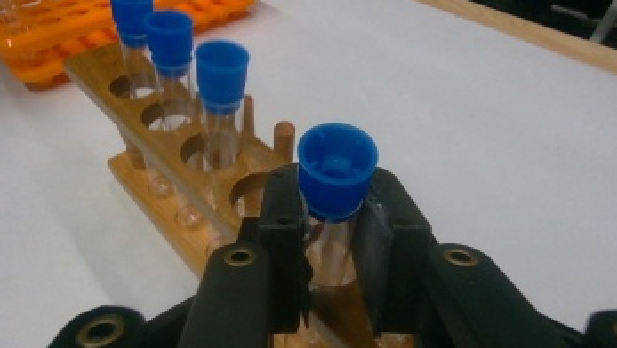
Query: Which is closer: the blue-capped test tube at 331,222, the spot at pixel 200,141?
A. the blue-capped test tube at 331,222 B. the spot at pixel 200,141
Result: A.
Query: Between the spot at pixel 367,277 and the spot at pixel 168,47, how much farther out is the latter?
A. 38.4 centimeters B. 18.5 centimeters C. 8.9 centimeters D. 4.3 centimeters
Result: D.
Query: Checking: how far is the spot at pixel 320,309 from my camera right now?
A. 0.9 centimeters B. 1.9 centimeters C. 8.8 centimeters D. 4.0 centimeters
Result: C.
